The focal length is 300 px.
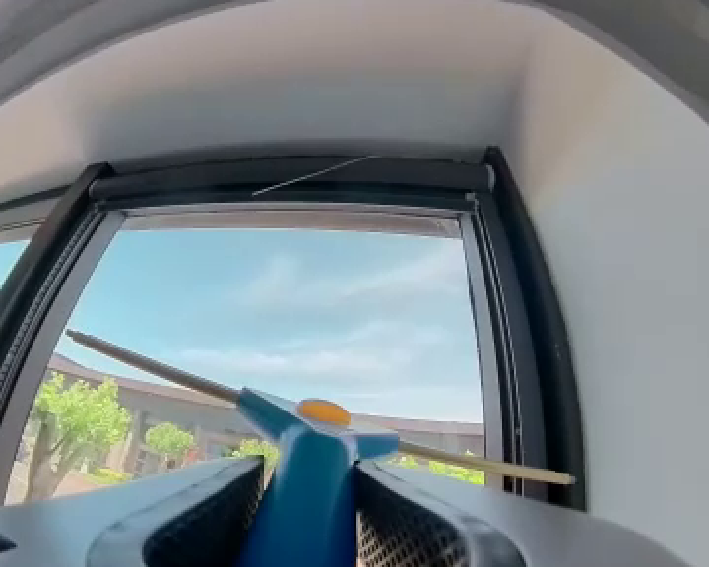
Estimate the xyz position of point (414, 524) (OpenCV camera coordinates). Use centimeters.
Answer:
(1.7, 6.0, 6.1)

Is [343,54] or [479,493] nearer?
[479,493]

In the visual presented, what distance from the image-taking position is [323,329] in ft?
1.408

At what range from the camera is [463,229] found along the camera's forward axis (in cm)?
46.5

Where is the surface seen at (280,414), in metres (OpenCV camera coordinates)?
(-0.030, 0.053, 0.111)

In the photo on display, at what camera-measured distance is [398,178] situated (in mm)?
474

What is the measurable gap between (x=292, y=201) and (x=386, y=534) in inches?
18.97

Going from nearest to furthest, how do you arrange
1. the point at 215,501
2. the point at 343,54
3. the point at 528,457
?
the point at 215,501 < the point at 528,457 < the point at 343,54

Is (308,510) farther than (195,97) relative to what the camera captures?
No

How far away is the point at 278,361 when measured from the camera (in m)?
0.402

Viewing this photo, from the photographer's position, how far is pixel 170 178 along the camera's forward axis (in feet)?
1.606

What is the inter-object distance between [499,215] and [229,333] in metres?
0.441

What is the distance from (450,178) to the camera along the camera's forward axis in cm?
47.1

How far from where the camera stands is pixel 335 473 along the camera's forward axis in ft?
0.283

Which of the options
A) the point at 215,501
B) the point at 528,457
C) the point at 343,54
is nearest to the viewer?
the point at 215,501

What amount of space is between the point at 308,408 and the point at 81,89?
73.5 cm

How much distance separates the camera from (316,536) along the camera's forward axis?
65 mm

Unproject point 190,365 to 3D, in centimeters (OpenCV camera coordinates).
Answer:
(-24.6, 12.1, 39.2)

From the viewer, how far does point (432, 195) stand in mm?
472

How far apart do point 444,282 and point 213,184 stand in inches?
16.79

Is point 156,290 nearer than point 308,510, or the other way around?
point 308,510

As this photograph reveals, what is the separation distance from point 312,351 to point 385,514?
34.9 centimetres

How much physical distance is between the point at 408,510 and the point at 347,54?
21.24 inches
